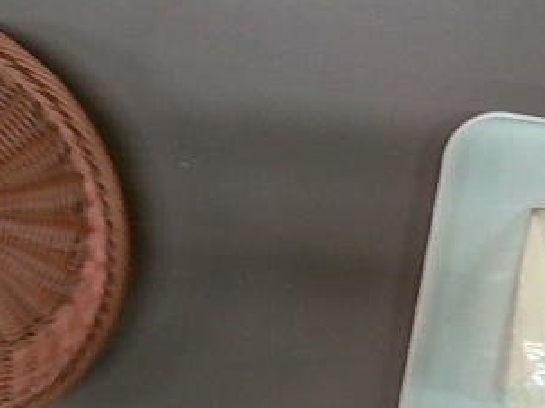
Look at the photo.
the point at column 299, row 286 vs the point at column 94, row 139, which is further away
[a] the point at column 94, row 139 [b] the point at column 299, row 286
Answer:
b
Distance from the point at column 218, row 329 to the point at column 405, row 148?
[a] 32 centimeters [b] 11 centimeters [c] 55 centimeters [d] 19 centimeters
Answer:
d
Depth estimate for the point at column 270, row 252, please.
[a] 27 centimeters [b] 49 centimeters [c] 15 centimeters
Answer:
b
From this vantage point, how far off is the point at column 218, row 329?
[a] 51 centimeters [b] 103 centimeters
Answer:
a
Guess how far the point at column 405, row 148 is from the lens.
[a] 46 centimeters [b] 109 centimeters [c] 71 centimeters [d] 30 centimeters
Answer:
a
